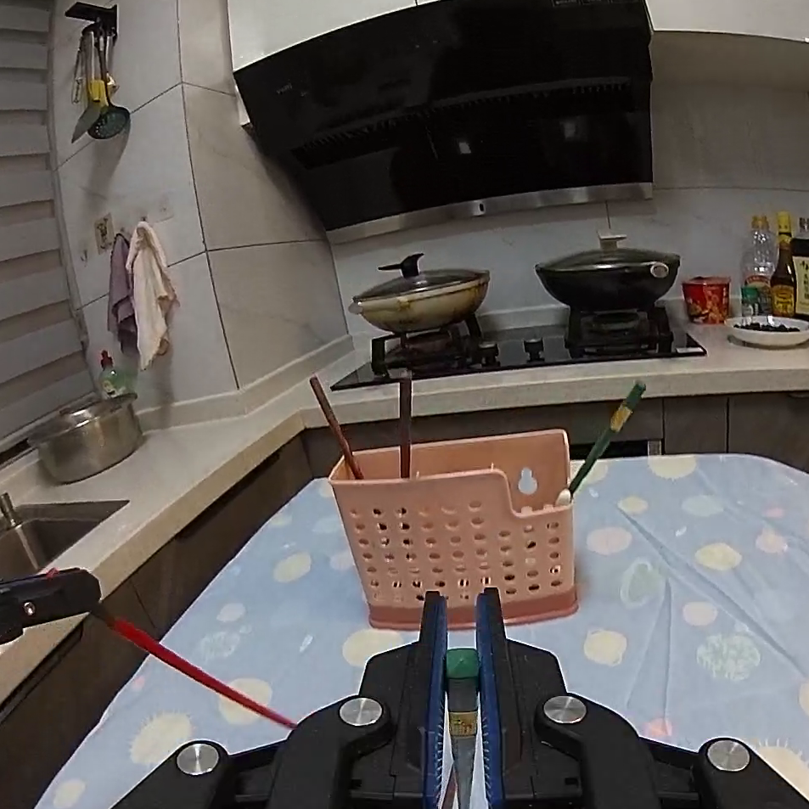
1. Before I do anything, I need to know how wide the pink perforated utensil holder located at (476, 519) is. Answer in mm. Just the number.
179
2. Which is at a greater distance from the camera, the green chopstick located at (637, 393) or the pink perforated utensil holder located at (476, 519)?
pink perforated utensil holder
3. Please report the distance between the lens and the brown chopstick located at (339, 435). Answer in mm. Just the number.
442
